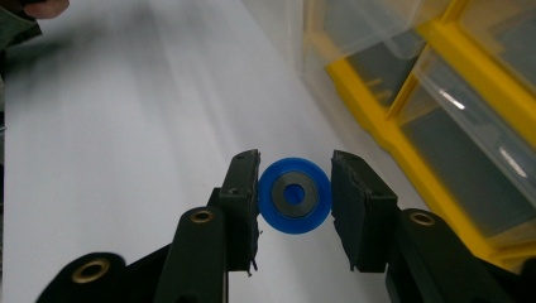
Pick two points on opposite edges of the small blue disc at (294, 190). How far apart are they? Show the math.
Actual size ≈ 2.4 cm
Endpoints: (294, 158), (294, 232)
Size in pixels = 232 - 158 = 74 px
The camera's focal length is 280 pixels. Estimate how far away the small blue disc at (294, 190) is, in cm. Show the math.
Distance from the camera = focal length * actual size / size in pixels = 280 * 2.4 / 74 = 9.1 cm
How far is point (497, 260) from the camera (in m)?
0.178
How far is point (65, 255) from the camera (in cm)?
22.4
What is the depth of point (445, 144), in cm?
19.0
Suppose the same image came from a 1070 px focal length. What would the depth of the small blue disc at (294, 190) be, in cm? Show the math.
Distance from the camera = focal length * actual size / size in pixels = 1070 * 2.4 / 74 = 34.7 cm
